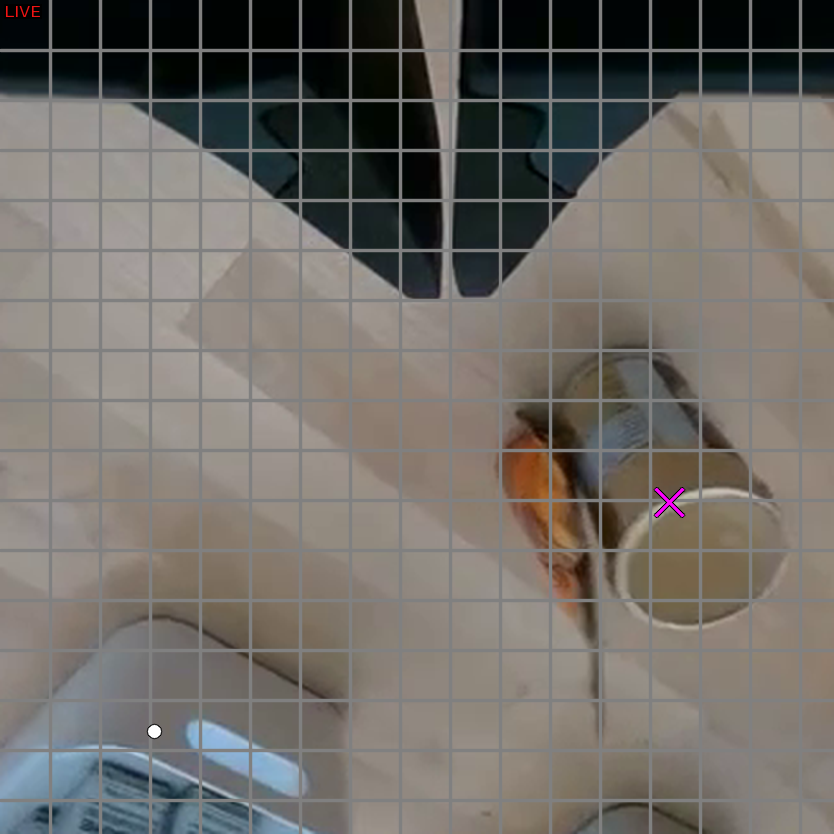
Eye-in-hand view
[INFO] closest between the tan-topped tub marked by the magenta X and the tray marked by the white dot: the tan-topped tub
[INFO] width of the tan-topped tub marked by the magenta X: 0.05 metres
